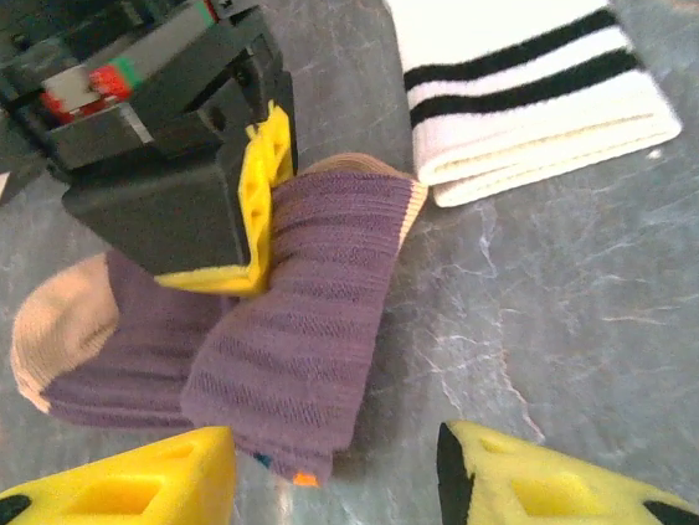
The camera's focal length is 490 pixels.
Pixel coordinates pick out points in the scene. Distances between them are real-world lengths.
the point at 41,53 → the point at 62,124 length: 15 millimeters
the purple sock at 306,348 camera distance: 140 millimeters
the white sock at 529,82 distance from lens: 168 millimeters
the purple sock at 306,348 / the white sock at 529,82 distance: 116 millimeters
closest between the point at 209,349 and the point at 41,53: the point at 41,53
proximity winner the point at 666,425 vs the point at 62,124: the point at 62,124
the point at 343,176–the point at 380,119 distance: 62 millimeters
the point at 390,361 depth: 165 millimeters
